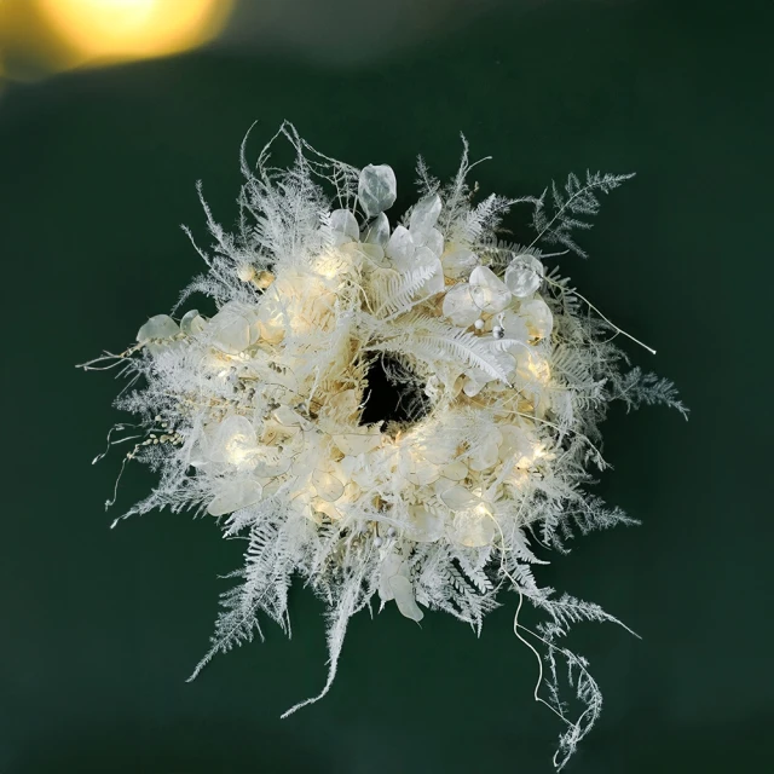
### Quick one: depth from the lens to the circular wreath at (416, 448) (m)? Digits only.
0.763

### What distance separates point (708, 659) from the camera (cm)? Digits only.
91.0

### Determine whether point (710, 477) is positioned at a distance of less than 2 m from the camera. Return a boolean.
True

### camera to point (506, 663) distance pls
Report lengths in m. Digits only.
0.920

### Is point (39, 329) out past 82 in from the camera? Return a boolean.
False

